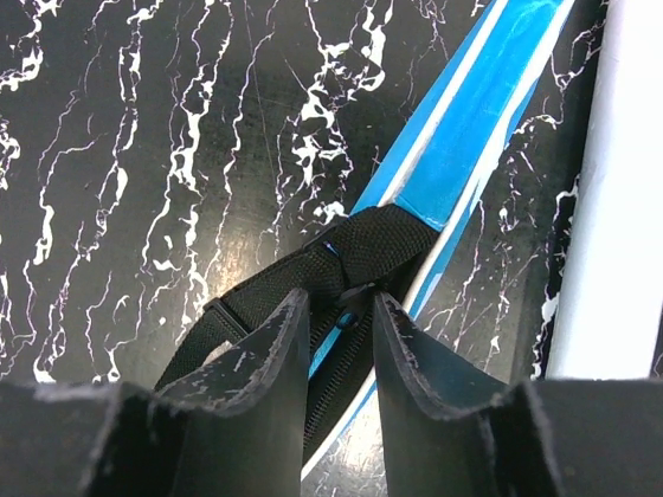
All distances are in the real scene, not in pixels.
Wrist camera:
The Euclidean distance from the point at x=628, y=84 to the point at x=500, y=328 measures 8 inches.
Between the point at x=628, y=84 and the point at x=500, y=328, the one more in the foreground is the point at x=628, y=84.
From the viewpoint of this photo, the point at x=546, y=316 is 14 inches away.
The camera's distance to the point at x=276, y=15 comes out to 15 inches.
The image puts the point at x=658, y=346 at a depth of 14 inches.
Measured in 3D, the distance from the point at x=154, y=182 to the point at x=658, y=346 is 17 inches.
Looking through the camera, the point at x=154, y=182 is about 15 inches away.
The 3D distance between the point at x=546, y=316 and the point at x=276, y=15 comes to 13 inches.
